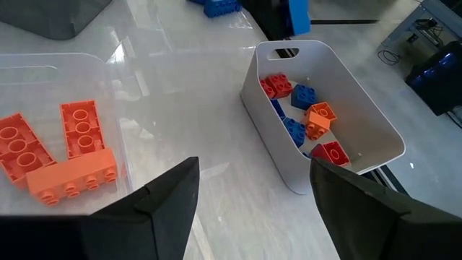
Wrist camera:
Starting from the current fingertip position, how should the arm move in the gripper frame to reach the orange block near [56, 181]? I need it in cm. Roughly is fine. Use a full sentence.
Reaching the orange block near [56, 181] means the fingers travel 15 centimeters to the left, 5 centimeters down and 6 centimeters forward.
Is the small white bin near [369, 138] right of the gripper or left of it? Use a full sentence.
Horizontally, the small white bin near [369, 138] is offset from the gripper to the right.
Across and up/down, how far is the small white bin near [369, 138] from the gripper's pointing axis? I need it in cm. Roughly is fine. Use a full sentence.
Move the gripper 18 centimeters to the right and 7 centimeters down.
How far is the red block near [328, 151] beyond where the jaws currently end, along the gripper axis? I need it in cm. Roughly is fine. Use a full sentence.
Only counting the approach direction, the red block near [328, 151] is forward of the fingertip plane by 16 centimeters.
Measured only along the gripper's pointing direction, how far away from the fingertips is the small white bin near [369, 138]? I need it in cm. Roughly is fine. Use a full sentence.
Along the gripper's pointing direction, the small white bin near [369, 138] lies ahead of the fingertips by 20 centimeters.
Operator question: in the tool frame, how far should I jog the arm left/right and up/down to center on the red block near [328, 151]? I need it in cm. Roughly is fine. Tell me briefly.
It's 11 centimeters to the right and 7 centimeters down.
